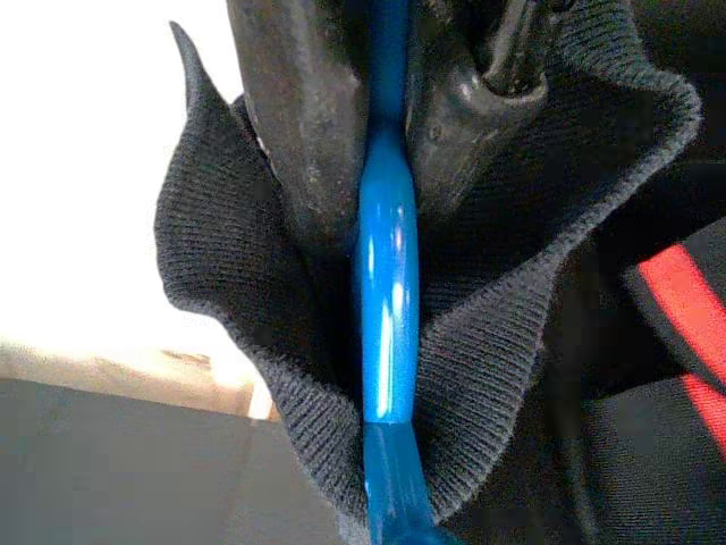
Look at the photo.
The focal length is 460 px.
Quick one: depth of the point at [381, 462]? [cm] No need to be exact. Approximately 7 cm.
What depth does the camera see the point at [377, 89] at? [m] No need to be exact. The depth is 0.07 m.
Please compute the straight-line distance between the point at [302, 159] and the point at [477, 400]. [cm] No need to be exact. Looks like 5 cm.
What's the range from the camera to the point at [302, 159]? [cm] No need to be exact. I'd say 6 cm.
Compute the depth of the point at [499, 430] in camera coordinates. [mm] That's 79 mm.
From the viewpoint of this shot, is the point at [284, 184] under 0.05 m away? No
